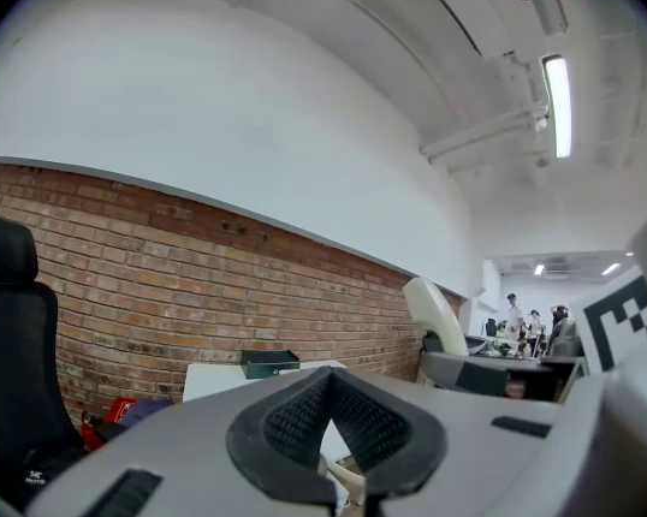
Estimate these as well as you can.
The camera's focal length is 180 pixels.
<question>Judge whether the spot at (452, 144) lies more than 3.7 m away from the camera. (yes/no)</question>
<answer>No.</answer>
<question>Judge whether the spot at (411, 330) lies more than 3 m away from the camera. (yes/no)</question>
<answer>No.</answer>
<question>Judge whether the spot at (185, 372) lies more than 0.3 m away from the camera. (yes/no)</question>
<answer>Yes.</answer>
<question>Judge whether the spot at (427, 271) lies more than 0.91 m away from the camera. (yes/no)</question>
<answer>Yes.</answer>
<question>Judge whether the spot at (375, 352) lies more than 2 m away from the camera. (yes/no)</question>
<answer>No.</answer>
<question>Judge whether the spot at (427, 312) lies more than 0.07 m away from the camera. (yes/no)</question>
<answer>Yes.</answer>
